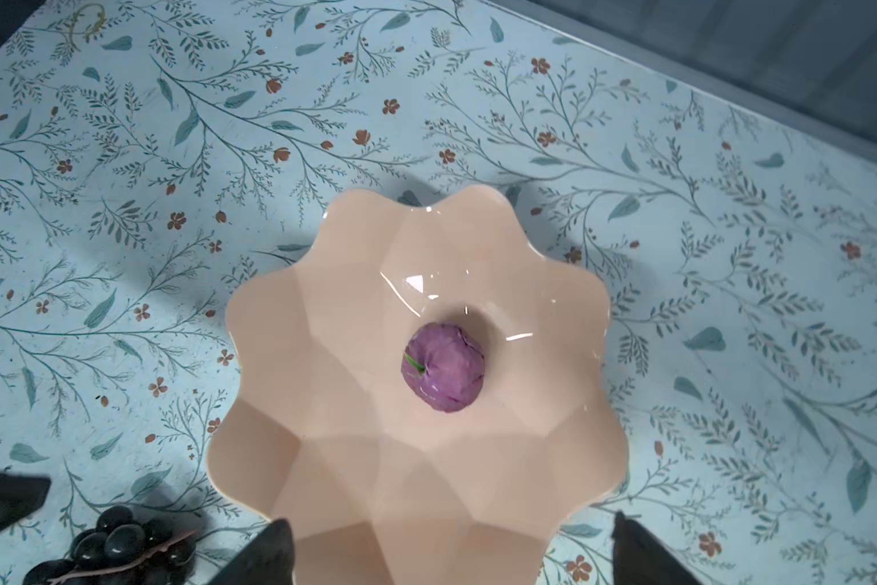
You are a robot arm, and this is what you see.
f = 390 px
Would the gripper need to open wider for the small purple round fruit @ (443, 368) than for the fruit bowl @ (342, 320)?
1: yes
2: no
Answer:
2
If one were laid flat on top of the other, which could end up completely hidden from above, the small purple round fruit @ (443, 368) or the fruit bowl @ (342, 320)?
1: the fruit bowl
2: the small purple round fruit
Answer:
2
